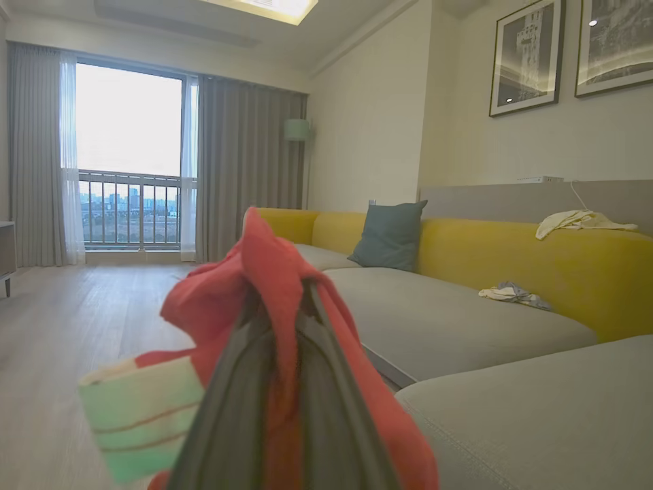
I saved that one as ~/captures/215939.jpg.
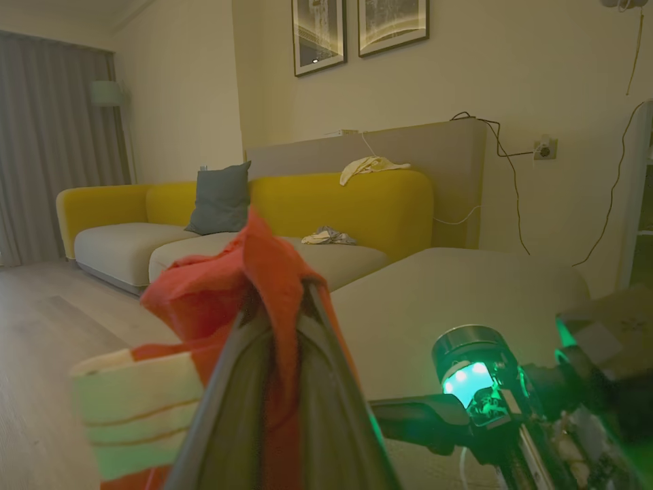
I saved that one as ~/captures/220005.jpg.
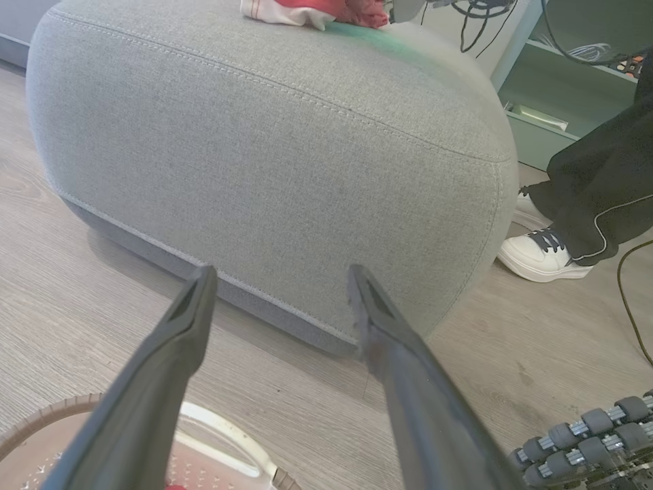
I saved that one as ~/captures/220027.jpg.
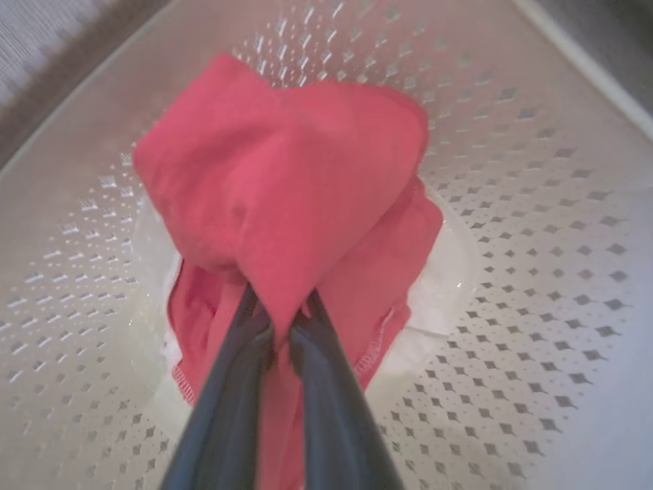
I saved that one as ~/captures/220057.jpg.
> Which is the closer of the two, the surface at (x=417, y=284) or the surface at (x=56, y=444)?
the surface at (x=56, y=444)
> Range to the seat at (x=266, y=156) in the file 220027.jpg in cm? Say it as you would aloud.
twenty-nine centimetres
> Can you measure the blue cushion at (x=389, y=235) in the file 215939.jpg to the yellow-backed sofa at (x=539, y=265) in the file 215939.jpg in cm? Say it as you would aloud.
eighty-one centimetres
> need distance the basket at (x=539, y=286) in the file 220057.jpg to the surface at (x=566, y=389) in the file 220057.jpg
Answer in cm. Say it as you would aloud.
five centimetres
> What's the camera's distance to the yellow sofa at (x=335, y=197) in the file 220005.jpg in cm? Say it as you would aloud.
one hundred sixty-one centimetres
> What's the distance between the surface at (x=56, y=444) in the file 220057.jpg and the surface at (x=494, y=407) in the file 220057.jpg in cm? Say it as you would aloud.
twenty-four centimetres
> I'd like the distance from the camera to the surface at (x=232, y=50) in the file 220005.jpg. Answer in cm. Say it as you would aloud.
two hundred twenty-seven centimetres
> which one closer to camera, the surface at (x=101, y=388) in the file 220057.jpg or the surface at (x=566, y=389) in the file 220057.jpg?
the surface at (x=566, y=389) in the file 220057.jpg
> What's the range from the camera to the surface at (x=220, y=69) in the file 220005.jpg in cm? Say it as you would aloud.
two hundred thirty-eight centimetres
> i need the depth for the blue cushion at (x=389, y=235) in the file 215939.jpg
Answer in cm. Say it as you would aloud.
two hundred five centimetres
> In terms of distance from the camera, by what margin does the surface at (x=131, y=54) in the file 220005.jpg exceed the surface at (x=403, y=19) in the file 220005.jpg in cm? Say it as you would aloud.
one hundred twenty-two centimetres
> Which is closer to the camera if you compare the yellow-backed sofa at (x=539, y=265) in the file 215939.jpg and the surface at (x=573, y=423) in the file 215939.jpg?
the surface at (x=573, y=423) in the file 215939.jpg
